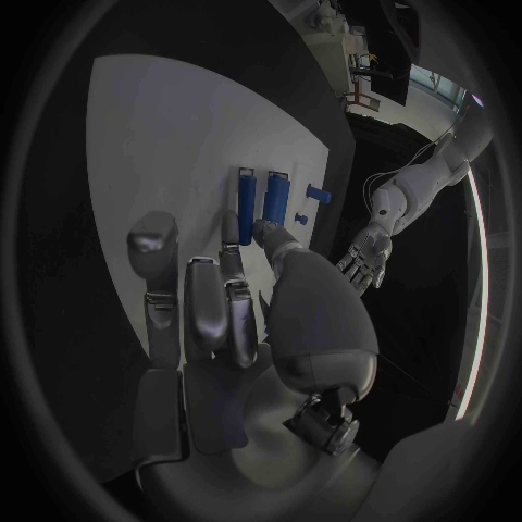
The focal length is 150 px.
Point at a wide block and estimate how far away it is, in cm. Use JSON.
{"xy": [276, 197], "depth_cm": 15.3}
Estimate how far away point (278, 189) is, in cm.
15.0
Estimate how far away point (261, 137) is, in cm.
14.2
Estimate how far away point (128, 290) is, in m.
0.091
